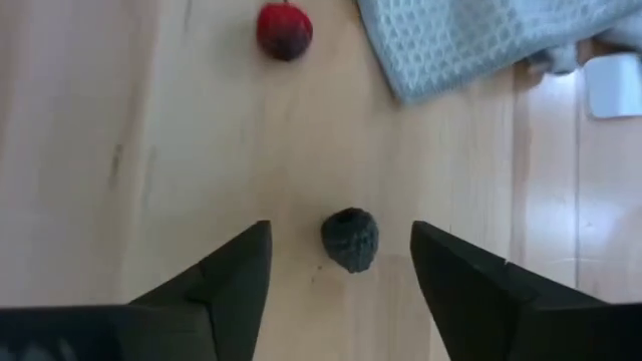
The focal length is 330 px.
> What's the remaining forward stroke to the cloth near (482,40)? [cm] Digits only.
8.7
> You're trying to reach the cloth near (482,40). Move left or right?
right
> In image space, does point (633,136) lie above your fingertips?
yes
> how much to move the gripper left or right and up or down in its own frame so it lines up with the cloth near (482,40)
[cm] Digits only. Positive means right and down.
[7.4, -6.4]
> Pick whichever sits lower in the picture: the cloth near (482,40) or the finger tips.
the finger tips
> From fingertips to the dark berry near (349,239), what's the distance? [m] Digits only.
0.026
